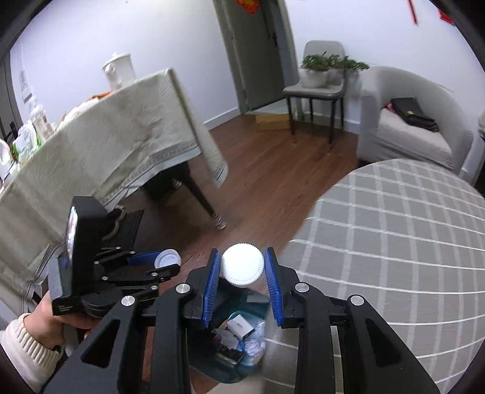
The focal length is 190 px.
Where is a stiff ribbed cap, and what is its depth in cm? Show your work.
Pixel: (242, 264)
Opposite edges: (242, 242), (243, 287)
Span in pixels = sqrt((243 - 242)^2 + (287 - 242)^2) = 45 px
Actual span: about 3.1 cm
Depth = focal length * actual span / span in pixels = 190 * 3.1 / 45 = 13.1 cm
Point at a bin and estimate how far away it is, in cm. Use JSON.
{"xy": [230, 342], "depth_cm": 48.5}
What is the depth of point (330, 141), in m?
1.146
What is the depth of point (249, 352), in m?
0.451
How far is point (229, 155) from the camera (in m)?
1.420
